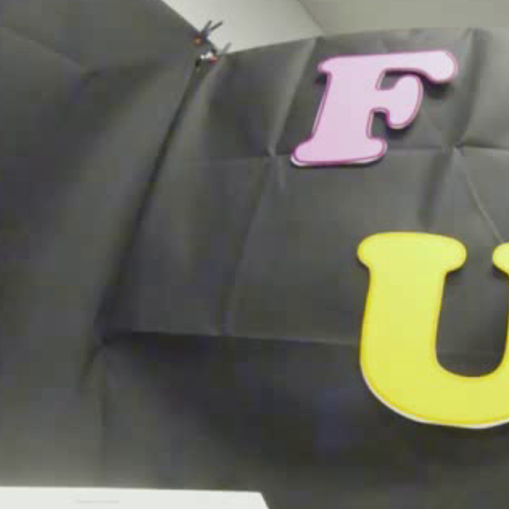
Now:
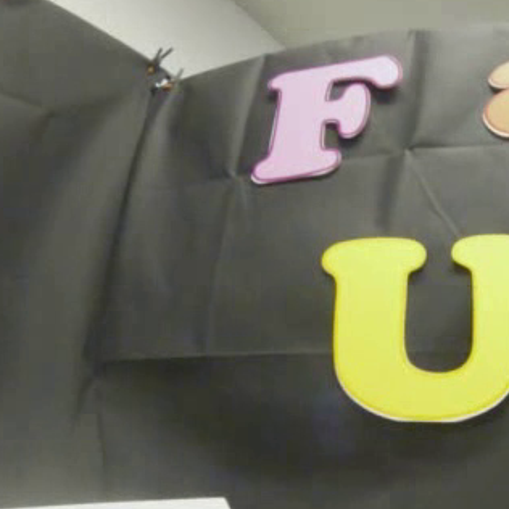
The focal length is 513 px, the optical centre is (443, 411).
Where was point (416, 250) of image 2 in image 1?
[456, 250]
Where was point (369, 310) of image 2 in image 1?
[402, 306]
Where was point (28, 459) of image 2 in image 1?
[26, 429]
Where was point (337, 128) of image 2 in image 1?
[386, 117]
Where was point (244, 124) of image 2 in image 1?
[289, 104]
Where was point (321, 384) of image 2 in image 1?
[342, 376]
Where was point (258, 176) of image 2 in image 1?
[298, 158]
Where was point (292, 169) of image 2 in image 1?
[334, 155]
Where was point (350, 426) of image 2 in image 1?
[365, 421]
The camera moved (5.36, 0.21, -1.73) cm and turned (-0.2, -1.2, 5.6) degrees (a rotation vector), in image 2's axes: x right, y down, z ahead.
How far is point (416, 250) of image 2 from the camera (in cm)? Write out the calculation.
In image 1: (456, 250)
Lens distortion: too large to triangulate
Estimated depth ≈ 79.4 cm
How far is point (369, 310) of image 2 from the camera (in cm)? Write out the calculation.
In image 1: (402, 306)
Lens distortion: too large to triangulate
Estimated depth ≈ 80.6 cm
